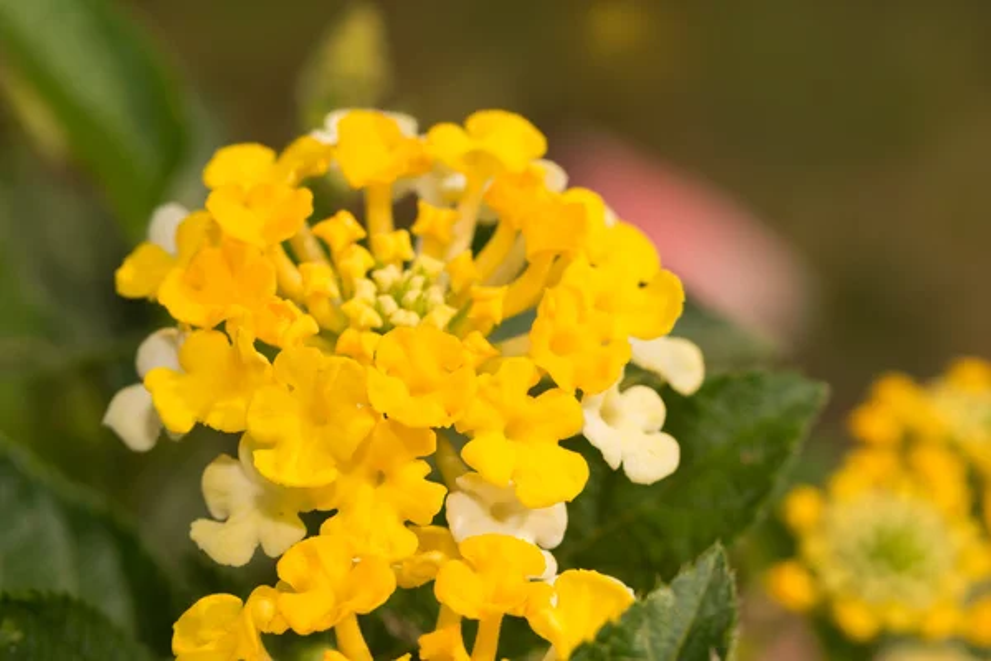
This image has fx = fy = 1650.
what depth is the green leaf near column 704, row 478 at
[inches] Tell me briefly.
4.5 in.
what depth is the small yellow blossom near column 884, row 546 at
[inches] Tell me briefly.
5.8 in.
what depth is the surface at column 602, row 552 at
[inches] Tell me briefly.
4.6 in.
what depth is the surface at column 288, row 526 at
[inches] Tell me briefly.
4.0 in.
what depth is the surface at column 114, row 131 at
[inches] Tell me briefly.
6.7 in.
what depth is the surface at column 433, row 541 at
[inches] Tell me briefly.
4.0 in.
